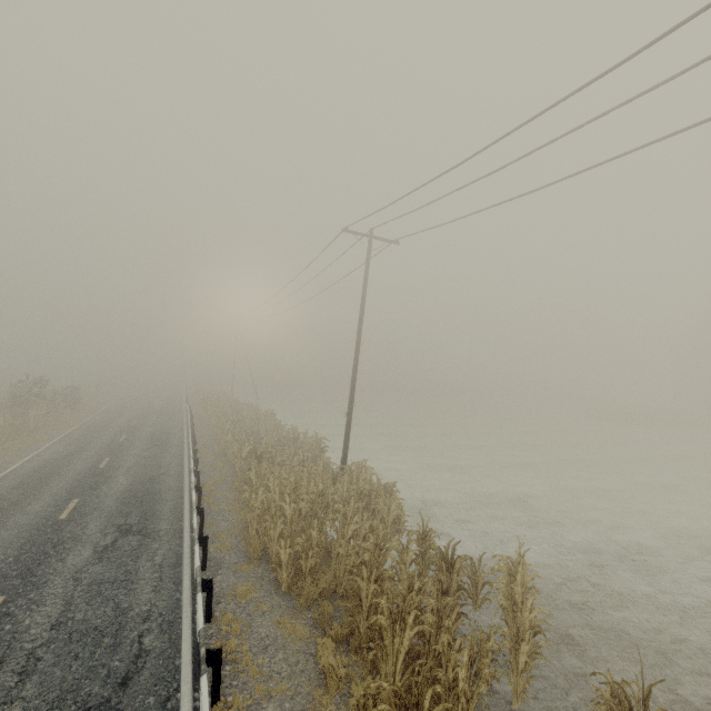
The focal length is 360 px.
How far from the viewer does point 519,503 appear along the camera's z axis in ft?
54.2

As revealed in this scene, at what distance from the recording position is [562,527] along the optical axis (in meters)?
14.1

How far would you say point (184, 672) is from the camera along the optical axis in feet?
20.3

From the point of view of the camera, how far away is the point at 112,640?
6.71m

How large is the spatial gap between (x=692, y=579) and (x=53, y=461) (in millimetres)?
25884

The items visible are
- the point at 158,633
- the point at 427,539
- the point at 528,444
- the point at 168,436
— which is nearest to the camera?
the point at 158,633

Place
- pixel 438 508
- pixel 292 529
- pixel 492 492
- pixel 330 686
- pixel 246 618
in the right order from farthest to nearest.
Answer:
pixel 492 492
pixel 438 508
pixel 292 529
pixel 246 618
pixel 330 686

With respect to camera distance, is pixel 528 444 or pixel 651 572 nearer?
pixel 651 572

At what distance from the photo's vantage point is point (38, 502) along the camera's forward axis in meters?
12.5

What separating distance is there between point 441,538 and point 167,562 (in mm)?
8668

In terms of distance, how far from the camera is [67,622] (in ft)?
23.1

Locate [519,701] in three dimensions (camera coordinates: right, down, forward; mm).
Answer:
(2892, 6107, 6273)

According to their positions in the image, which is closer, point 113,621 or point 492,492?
point 113,621

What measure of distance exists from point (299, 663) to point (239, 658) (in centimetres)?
113

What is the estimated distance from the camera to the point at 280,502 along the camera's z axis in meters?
10.8

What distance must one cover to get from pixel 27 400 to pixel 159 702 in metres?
32.3

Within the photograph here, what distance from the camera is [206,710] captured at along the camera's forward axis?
468 cm

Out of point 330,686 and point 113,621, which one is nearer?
point 330,686

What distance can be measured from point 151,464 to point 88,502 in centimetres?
491
